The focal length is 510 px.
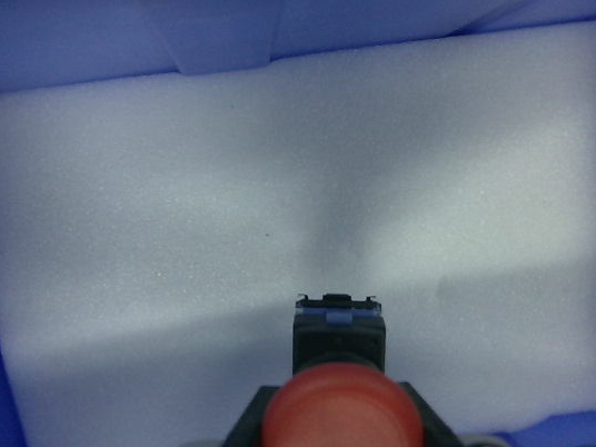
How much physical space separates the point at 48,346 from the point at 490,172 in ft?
0.68

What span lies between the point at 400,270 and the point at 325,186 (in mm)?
51

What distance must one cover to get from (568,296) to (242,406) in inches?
6.27

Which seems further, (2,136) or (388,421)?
(2,136)

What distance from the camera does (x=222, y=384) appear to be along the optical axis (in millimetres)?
231

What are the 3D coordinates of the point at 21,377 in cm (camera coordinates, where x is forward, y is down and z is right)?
(21.9, 6.6, -11.8)

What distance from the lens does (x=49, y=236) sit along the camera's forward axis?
0.21 m

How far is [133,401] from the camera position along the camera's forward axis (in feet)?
0.75

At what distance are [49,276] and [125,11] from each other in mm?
137

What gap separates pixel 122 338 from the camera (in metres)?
0.22

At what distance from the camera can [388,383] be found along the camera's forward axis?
0.13 meters

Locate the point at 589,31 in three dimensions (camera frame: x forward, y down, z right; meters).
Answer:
(0.223, -0.084, 0.128)

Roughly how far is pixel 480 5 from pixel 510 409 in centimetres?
18.4

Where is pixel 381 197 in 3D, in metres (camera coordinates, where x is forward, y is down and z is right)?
(0.226, -0.011, 0.037)

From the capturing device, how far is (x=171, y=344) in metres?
0.23

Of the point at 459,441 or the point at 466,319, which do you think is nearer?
the point at 459,441

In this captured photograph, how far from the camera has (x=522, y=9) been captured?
7.12 inches

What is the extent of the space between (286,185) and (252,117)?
32 millimetres

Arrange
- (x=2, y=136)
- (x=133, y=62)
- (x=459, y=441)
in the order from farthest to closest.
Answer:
(x=2, y=136)
(x=133, y=62)
(x=459, y=441)

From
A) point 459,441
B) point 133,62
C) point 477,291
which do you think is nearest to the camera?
point 459,441

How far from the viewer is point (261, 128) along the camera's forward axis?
21.8 cm

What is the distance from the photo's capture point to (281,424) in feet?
0.42

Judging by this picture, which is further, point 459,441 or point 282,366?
point 282,366
